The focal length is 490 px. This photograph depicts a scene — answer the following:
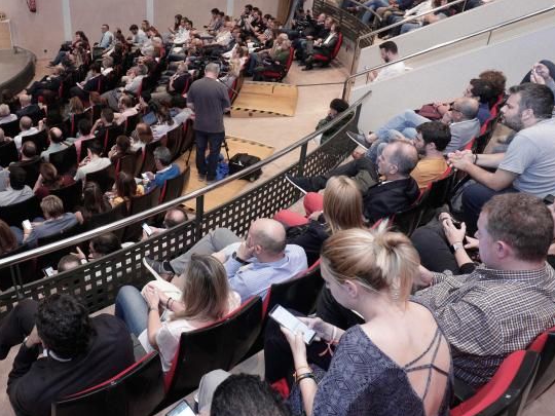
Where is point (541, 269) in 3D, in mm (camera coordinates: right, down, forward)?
(957, 222, 2055)

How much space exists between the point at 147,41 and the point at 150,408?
10.9 meters

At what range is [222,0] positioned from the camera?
1461 cm

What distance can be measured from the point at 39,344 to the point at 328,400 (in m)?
1.45

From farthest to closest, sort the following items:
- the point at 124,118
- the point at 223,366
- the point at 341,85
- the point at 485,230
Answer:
the point at 341,85, the point at 124,118, the point at 223,366, the point at 485,230

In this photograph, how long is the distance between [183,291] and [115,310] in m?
1.08

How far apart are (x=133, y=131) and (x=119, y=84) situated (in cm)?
338

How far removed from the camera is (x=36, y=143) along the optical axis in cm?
591

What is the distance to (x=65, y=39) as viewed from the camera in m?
13.6

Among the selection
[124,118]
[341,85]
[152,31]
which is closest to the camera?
[124,118]

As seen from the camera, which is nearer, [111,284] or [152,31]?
[111,284]

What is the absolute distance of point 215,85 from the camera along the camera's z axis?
229 inches

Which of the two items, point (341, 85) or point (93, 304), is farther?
point (341, 85)

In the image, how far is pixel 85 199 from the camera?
12.6ft

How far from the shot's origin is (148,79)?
29.2 feet

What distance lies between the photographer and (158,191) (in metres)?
4.39

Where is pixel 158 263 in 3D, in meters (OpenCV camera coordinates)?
(-0.85, 0.39, 3.44)

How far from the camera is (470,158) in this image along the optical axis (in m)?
3.64

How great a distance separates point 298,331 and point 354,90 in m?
6.01

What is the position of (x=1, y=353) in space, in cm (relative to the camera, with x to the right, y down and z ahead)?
(-151, 80, 255)

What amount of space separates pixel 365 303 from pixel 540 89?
8.26 ft

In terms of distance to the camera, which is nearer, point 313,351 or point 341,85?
point 313,351

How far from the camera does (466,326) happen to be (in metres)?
2.00
